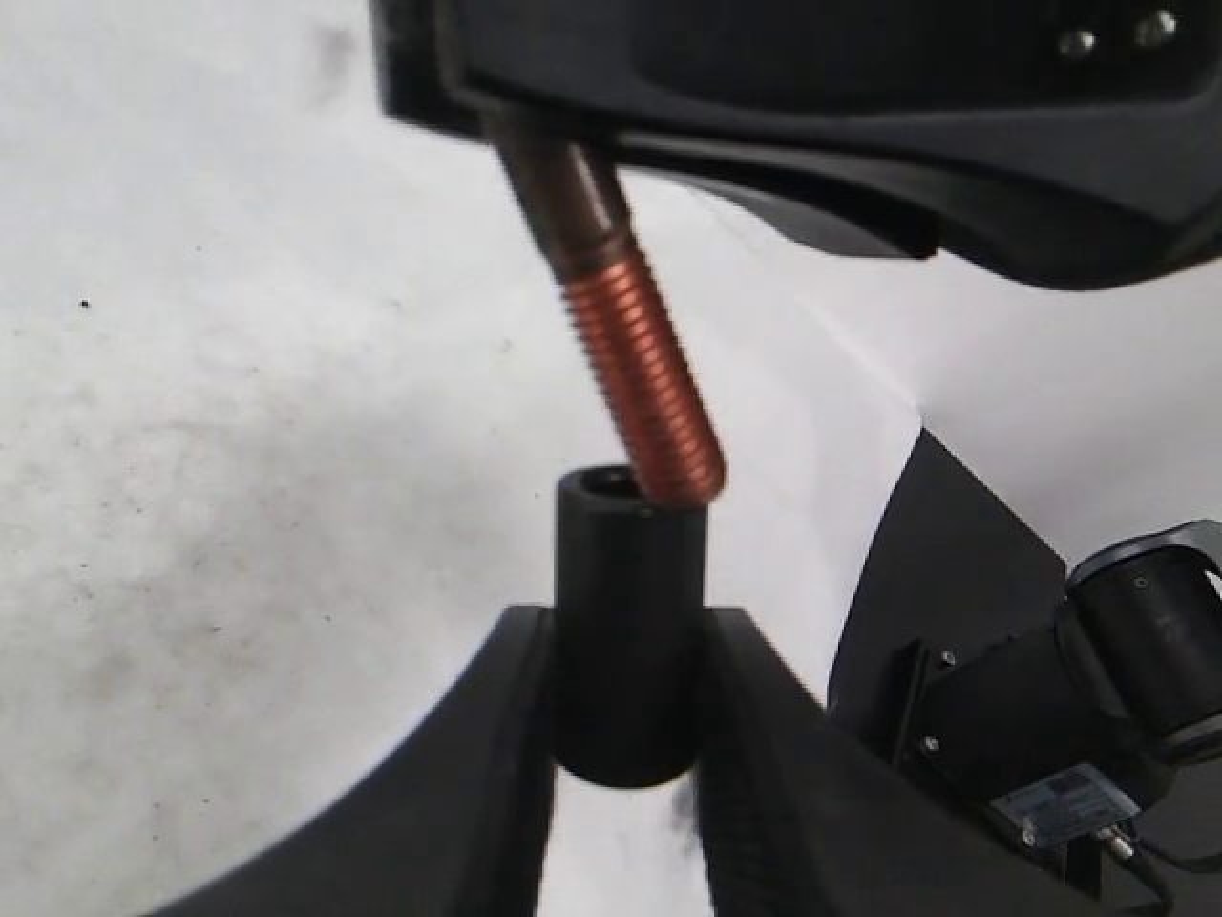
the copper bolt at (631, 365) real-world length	42 mm
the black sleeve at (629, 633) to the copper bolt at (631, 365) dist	32 mm
